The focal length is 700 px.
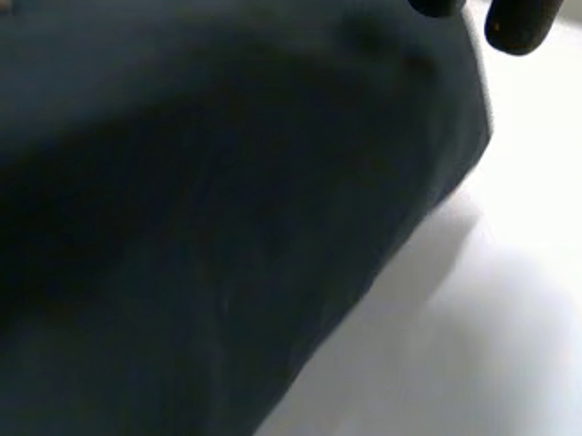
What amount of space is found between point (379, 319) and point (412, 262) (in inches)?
1.40

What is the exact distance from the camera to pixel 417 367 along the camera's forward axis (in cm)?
20.6

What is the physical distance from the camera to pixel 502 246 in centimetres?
26.8

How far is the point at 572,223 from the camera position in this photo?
292 millimetres

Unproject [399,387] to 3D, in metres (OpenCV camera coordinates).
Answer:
(0.030, 0.047, 0.199)

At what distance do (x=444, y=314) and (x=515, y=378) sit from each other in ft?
0.097

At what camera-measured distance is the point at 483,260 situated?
0.847ft

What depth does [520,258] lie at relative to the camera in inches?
10.37

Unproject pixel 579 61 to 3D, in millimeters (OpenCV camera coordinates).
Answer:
(192, -105, 487)

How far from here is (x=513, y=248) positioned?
0.269 metres

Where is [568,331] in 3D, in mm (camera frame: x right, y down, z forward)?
(87, 36, 231)

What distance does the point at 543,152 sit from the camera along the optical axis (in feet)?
1.134

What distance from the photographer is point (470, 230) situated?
0.273 meters

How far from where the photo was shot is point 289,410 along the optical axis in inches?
7.26
